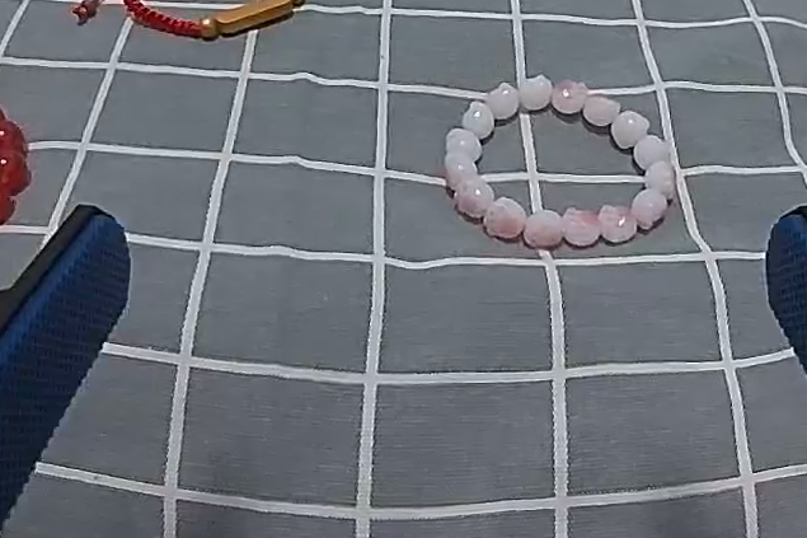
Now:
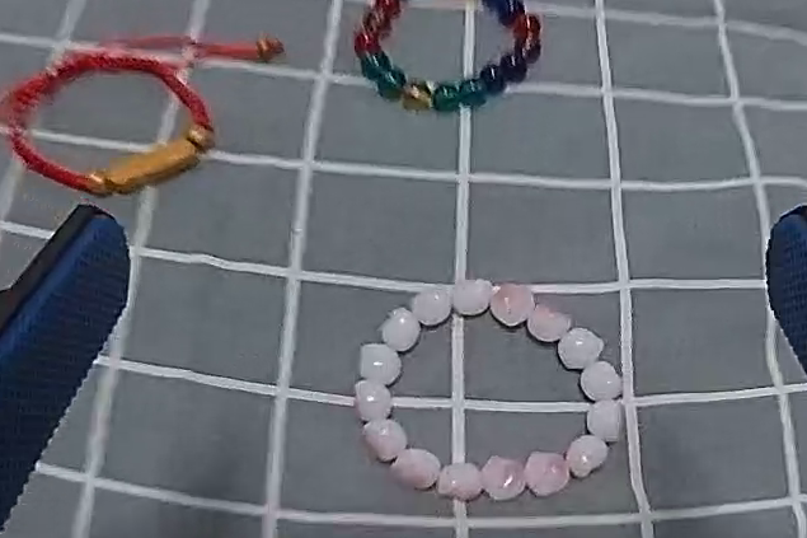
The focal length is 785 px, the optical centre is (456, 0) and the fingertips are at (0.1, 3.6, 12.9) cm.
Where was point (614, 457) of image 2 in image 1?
[672, 212]
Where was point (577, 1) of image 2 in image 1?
out of view
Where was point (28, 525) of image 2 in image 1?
[143, 294]
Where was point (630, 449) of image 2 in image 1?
[685, 207]
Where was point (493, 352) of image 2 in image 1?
[557, 137]
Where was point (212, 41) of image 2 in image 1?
out of view
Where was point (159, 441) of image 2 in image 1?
[271, 213]
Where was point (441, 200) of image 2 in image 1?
[501, 32]
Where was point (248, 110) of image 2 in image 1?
out of view
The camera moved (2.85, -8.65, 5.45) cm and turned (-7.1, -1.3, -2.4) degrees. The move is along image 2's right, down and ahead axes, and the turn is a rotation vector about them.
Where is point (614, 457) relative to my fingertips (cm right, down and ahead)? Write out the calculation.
In image 1: (672, 212)
Lens distortion: too large to triangulate
Depth ≈ 18.9 cm
Right of the camera ≈ 4.4 cm
Down from the camera ≈ 12.7 cm
Offset = (right, down, depth) - fingertips = (4.4, 12.7, 18.9) - (0.1, 3.6, 12.9) = (4.3, 9.1, 6.0) cm
Would closing now pinch that exact spot? no
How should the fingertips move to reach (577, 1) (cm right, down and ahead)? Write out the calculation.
In image 1: out of view, so can't triangulate
Depth ≈ 30.2 cm
Right of the camera = (x - centre x) · depth / focal length = (577 - 456) · 30.2 / 785 = 4.7 cm
Down from the camera = (y - centre y) · depth / focal length = (1 - 0) · 30.2 / 785 = 0.0 cm
Offset = (right, down, depth) - fingertips = (4.7, 0.0, 30.2) - (0.1, 3.6, 12.9) = (4.6, -3.6, 17.3) cm
Would closing now pinch that exact spot? no
